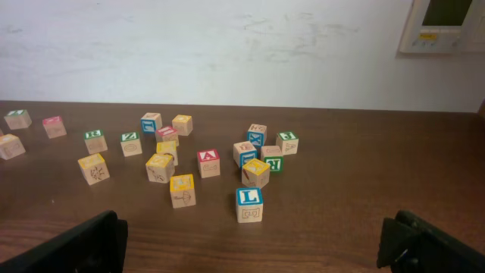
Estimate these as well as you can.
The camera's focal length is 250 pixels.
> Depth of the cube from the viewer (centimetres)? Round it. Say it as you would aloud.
thirty-seven centimetres
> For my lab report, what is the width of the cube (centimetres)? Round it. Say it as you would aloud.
three centimetres
